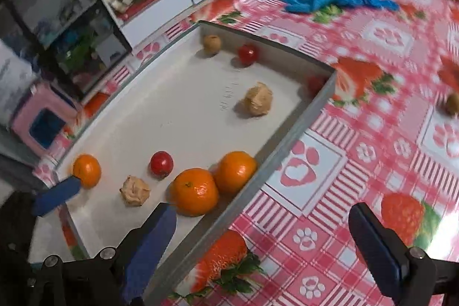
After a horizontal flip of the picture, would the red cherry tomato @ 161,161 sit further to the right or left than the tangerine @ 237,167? right
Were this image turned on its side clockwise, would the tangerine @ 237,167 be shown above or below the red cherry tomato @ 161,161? below
